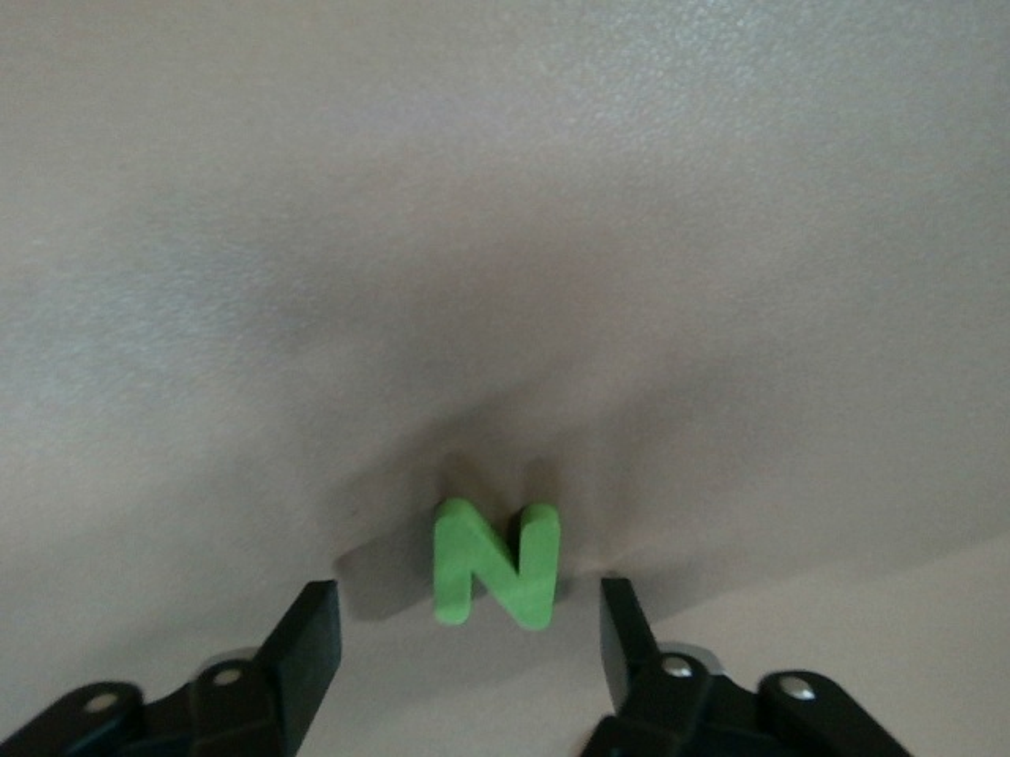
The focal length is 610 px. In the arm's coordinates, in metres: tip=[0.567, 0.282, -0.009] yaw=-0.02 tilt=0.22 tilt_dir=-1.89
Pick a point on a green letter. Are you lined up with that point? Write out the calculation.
Green letter: at (471, 551)
Where the gripper would land: (468, 603)
Gap right in the picture ≈ 0.003 m
Gap up in the picture ≈ 0.028 m
Picture right, in the arm's axes = (cos(yaw), sin(yaw)) = (cos(-0.02), sin(-0.02)) = (1.000, -0.020)
Picture up, in the arm's axes = (-sin(yaw), cos(yaw)) = (0.020, 1.000)
Move = gap right · picture right + gap up · picture up = 0.003 · (1.000, -0.020) + 0.028 · (0.020, 1.000) = (0.004, 0.028) m
New position = tip + move = (0.567, 0.282) + (0.004, 0.028) = (0.571, 0.310) m
Distance to move = √(0.004² + 0.028²) = 0.028 m
Lined up (within 0.02 m)? 0.028 ≥ 0.02, so no
